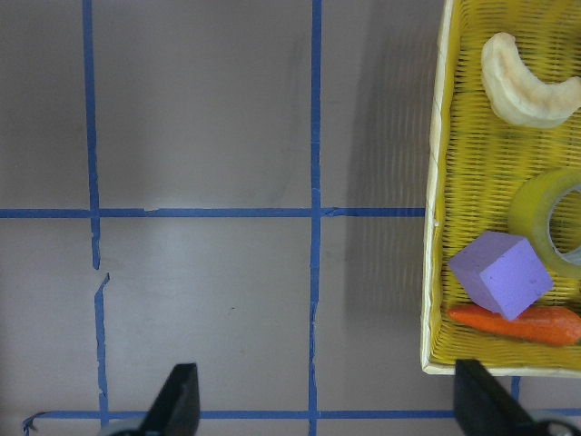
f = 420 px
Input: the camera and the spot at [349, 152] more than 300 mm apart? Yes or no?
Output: Yes.
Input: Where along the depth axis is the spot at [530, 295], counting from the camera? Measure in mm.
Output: Depth: 406 mm.
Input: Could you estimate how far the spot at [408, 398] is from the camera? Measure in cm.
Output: It's about 49.4 cm away.
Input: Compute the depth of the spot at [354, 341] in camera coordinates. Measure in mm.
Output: Roughly 485 mm from the viewpoint.
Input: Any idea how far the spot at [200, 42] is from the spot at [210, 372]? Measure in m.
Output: approx 0.368 m
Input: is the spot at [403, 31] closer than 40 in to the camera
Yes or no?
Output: Yes.
